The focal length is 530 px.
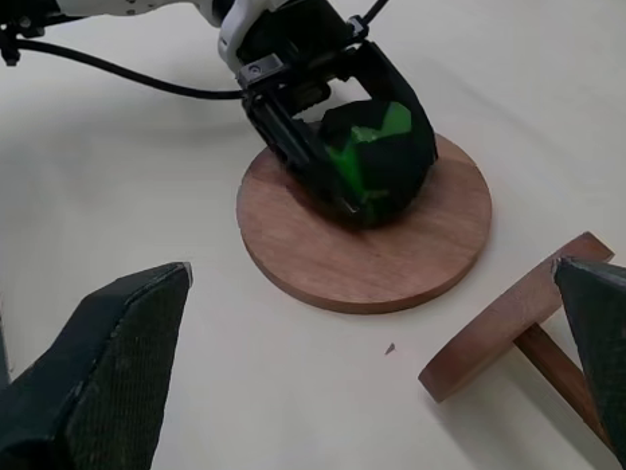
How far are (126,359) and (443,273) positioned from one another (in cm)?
20.8

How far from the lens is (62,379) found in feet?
0.202

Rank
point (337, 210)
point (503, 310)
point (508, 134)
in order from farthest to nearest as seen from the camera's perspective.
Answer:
point (508, 134) → point (337, 210) → point (503, 310)

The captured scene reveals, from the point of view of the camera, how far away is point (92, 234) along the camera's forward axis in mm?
298

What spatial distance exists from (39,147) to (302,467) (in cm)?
26.7

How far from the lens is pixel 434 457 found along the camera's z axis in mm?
215

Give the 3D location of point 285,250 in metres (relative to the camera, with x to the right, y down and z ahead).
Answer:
(-0.014, 0.008, 0.271)

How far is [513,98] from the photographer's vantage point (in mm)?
360

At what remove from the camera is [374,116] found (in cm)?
25.8

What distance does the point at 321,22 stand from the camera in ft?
0.859

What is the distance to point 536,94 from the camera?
362 millimetres

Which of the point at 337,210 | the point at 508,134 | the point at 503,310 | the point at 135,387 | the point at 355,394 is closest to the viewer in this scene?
the point at 135,387

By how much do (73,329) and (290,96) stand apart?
233 mm

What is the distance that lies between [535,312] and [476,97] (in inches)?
9.00

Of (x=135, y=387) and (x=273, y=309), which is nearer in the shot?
(x=135, y=387)

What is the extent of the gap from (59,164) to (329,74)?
18.1 centimetres

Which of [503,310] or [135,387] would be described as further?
[503,310]

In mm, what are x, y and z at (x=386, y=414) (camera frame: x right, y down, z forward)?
(32, 78, 228)

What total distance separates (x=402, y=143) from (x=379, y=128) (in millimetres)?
13

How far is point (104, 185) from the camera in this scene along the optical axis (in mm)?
321

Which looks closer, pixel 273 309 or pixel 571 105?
pixel 273 309

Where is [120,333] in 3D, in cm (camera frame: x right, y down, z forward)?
(-2.6, 1.3, 7.1)

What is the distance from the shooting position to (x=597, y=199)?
301 mm
